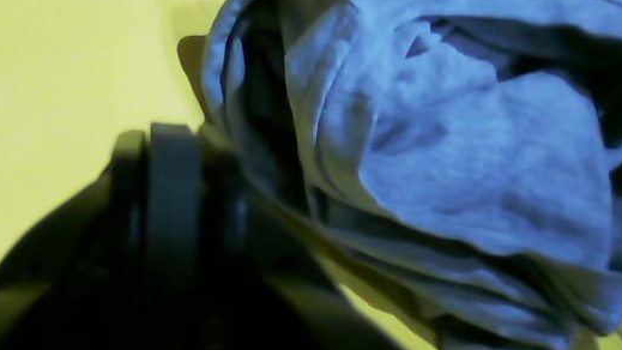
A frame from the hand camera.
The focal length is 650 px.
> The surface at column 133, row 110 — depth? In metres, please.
0.247 metres from the camera.
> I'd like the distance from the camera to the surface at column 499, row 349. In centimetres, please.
Its depth is about 32.6 centimetres.
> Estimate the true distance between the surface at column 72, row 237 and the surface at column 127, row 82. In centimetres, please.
It comes to 17.4 centimetres.
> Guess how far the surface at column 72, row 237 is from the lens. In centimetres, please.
Close to 8.6 centimetres.
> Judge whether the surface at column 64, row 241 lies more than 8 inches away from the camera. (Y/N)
N.
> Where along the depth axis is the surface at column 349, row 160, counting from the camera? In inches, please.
Its depth is about 10.1 inches.
